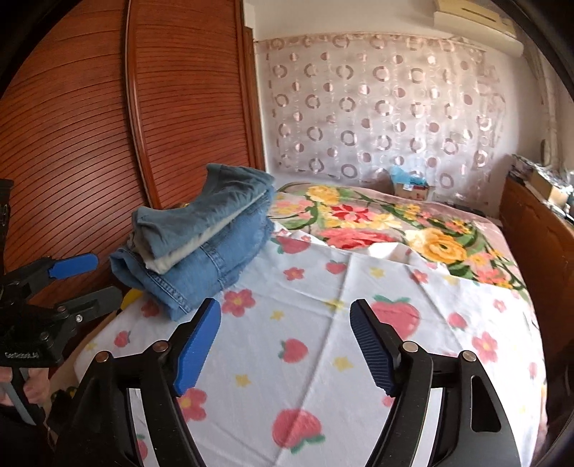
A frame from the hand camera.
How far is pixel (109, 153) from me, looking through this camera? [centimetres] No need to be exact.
~58 cm

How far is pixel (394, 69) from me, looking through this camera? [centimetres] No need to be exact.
~122 cm

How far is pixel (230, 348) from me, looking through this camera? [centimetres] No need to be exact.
~29 cm

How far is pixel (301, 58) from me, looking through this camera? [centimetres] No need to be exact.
~147 cm

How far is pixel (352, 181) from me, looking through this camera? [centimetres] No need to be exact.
~196 cm

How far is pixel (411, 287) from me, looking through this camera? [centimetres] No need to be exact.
~35 cm

